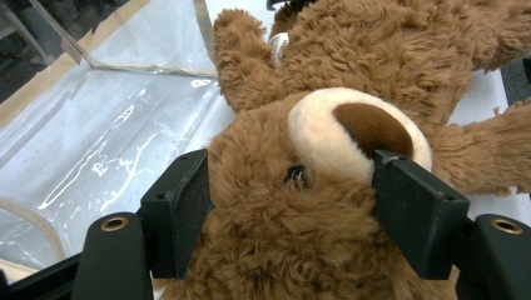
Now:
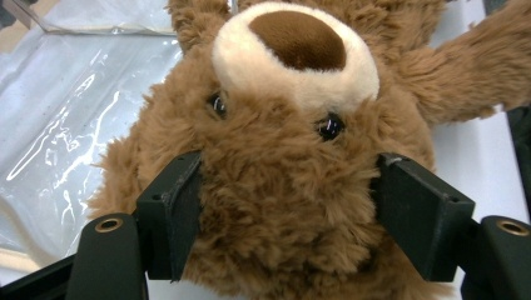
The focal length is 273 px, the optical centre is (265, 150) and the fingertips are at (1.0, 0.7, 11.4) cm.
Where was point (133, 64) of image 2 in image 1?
[167, 100]
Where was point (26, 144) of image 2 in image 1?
[65, 170]
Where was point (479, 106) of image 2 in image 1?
[496, 186]
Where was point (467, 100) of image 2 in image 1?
[488, 180]
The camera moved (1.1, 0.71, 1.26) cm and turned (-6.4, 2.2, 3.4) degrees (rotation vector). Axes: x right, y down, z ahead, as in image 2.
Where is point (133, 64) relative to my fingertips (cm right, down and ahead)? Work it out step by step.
In image 1: (167, 100)
Lens distortion: small, but there's too little parallax to triangulate reliably
Estimated depth: about 27.6 cm
Right of the camera: about -13.5 cm
Down from the camera: about -8.8 cm
From the fingertips = (right, down, depth) - fingertips = (-13.5, -8.8, 27.6) - (1.0, 0.7, 11.4) = (-14.5, -9.5, 16.2) cm
Is that point where the fingertips would close? no
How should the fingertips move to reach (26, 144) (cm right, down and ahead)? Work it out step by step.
In image 1: (65, 170)
Lens distortion: small
Without the rotation = (65, 170) rotated by (6.4, -2.2, -3.4) degrees = (50, 152)
Parallax in x = 50 - 26 = 24 px
Pixels from centre = 50 - 265 = -215 px
Depth = (focal length * move right - pixels from centre * move ahead) / parallax = (273 * 1.1 - (-215) * 1.26) / 24 = (300.3 - (-270.9)) / 24 = 571.2 / 24 = 23.8 cm
Right of the camera: about -21.1 cm
Down from the camera: about -0.5 cm
From the fingertips = (right, down, depth) - fingertips = (-21.1, -0.5, 23.8) - (1.0, 0.7, 11.4) = (-22.1, -1.2, 12.4) cm
Is that point where the fingertips would close? no
